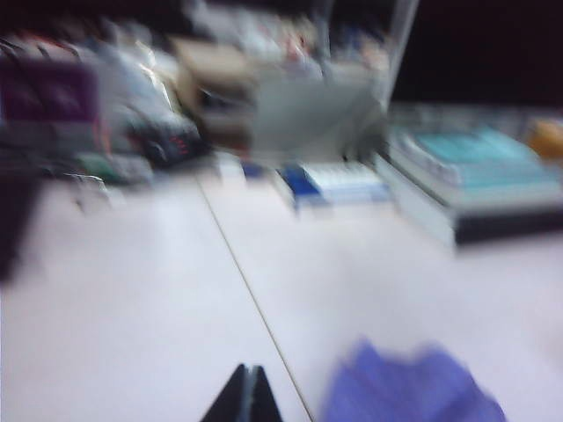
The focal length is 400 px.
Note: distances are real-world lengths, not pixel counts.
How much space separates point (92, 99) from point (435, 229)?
532 mm

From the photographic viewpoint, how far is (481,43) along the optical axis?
1.750 feet

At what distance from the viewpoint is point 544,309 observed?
0.532m

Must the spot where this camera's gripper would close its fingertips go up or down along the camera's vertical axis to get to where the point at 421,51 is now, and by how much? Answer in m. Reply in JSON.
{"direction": "up", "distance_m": 0.238}

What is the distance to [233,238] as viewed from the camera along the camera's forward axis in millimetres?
536

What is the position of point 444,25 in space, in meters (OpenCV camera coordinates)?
(0.190, -0.229, 0.490)

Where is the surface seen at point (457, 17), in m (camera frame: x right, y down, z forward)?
(0.207, -0.239, 0.492)

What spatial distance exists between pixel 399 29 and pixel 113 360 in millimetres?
474

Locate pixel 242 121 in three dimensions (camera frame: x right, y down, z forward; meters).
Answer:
(-0.083, -0.161, 0.710)

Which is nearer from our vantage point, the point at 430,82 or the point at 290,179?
the point at 430,82

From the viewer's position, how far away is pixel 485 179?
61.6cm

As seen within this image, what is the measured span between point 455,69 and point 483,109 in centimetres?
10.5

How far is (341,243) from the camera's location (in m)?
0.574

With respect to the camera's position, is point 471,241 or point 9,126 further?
point 471,241

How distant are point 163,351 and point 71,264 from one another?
0.160 metres

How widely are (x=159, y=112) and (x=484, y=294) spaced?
56.6cm

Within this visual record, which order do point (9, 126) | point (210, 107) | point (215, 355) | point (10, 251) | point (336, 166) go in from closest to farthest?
point (215, 355) < point (10, 251) < point (9, 126) < point (210, 107) < point (336, 166)

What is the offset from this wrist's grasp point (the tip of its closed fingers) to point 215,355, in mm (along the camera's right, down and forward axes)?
(-59, 97, 280)

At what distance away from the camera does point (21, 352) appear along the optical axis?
1.119ft

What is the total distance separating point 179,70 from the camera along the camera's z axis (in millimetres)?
734

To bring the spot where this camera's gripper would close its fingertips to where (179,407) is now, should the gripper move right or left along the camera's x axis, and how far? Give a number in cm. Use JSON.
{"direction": "left", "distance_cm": 7.9}

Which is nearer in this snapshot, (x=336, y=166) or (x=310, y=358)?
(x=310, y=358)

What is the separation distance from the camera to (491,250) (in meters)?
0.641

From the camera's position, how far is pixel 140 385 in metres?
0.336

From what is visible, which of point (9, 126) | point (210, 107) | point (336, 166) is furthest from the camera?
point (336, 166)

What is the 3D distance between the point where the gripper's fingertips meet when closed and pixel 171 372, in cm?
29.3

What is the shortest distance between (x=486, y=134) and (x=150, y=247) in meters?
0.703
